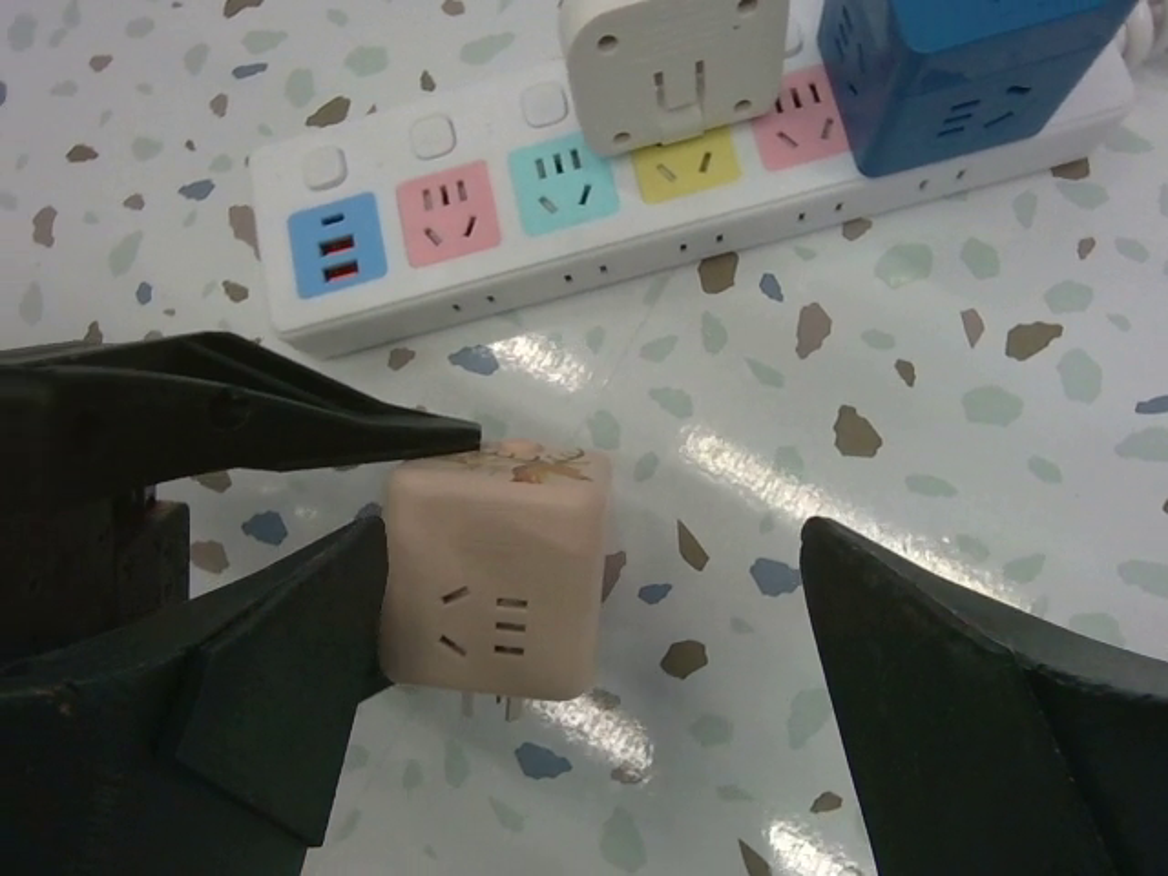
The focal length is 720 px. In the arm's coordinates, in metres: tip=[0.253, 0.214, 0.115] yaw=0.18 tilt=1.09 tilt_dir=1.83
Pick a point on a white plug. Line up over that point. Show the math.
White plug: pixel (497, 528)
Spot straight below the gripper: (611, 545)
Error right in the picture ≈ -0.028 m
Error up in the picture ≈ 0.004 m
Picture right, in the arm's axes = (cos(yaw), sin(yaw)) = (cos(0.18), sin(0.18)) = (0.984, 0.179)
Picture up, in the arm's axes = (-sin(yaw), cos(yaw)) = (-0.179, 0.984)
Move = error right × picture right + error up × picture up = -0.028 × (0.984, 0.179) + 0.004 × (-0.179, 0.984) = (-0.028, -0.001) m
New position = tip + move = (0.253, 0.214) + (-0.028, -0.001) = (0.225, 0.213) m
Length of the move = √((-0.028)² + (-0.001)²) = 0.028 m
Lined up before moving (within 0.02 m)? 0.028 ≥ 0.02, so no
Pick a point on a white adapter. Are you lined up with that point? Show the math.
White adapter: pixel (663, 72)
Spot straight below the gripper: (611, 545)
Error right in the picture ≈ 0.014 m
Error up in the picture ≈ 0.139 m
Picture right, in the arm's axes = (cos(yaw), sin(yaw)) = (cos(0.18), sin(0.18)) = (0.984, 0.179)
Picture up, in the arm's axes = (-sin(yaw), cos(yaw)) = (-0.179, 0.984)
Move = error right × picture right + error up × picture up = 0.014 × (0.984, 0.179) + 0.139 × (-0.179, 0.984) = (-0.011, 0.139) m
New position = tip + move = (0.253, 0.214) + (-0.011, 0.139) = (0.242, 0.353) m
Length of the move = √((-0.011)² + 0.139²) = 0.139 m
Lined up (within 0.02 m)? 0.139 ≥ 0.02, so no
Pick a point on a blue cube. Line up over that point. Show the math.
Blue cube: pixel (938, 81)
Spot straight below the gripper: (611, 545)
Error right in the picture ≈ 0.087 m
Error up in the picture ≈ 0.120 m
Picture right, in the arm's axes = (cos(yaw), sin(yaw)) = (cos(0.18), sin(0.18)) = (0.984, 0.179)
Picture up, in the arm's axes = (-sin(yaw), cos(yaw)) = (-0.179, 0.984)
Move = error right × picture right + error up × picture up = 0.087 × (0.984, 0.179) + 0.120 × (-0.179, 0.984) = (0.064, 0.134) m
New position = tip + move = (0.253, 0.214) + (0.064, 0.134) = (0.317, 0.348) m
Length of the move = √(0.064² + 0.134²) = 0.148 m
Lined up before moving (within 0.02 m)? 0.148 ≥ 0.02, so no
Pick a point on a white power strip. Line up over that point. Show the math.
White power strip: pixel (407, 219)
Spot straight below the gripper: (611, 545)
Error right in the picture ≈ -0.077 m
Error up in the picture ≈ 0.117 m
Picture right, in the arm's axes = (cos(yaw), sin(yaw)) = (cos(0.18), sin(0.18)) = (0.984, 0.179)
Picture up, in the arm's axes = (-sin(yaw), cos(yaw)) = (-0.179, 0.984)
Move = error right × picture right + error up × picture up = -0.077 × (0.984, 0.179) + 0.117 × (-0.179, 0.984) = (-0.097, 0.101) m
New position = tip + move = (0.253, 0.214) + (-0.097, 0.101) = (0.156, 0.315) m
Length of the move = √((-0.097)² + 0.101²) = 0.140 m
Lined up before moving (within 0.02 m)? 0.140 ≥ 0.02, so no
